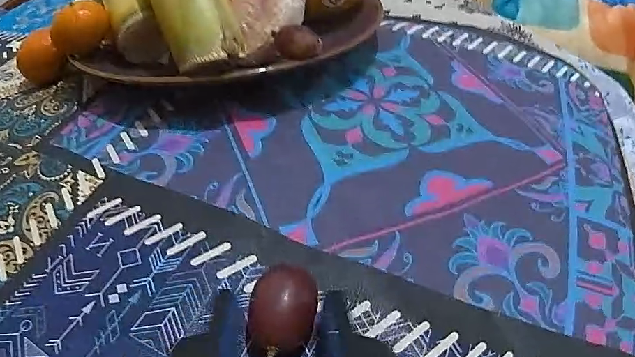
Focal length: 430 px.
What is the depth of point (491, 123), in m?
0.192
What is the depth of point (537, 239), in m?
0.144
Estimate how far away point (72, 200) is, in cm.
16.5
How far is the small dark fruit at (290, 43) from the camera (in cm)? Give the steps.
Actual size ≈ 2.2 cm
Opposite edges: (273, 43), (322, 43)
Apparent size = 322 - 273 = 49 px
Depth = focal length · actual size / apparent size = 430 · 2.2 / 49 = 19.3 cm
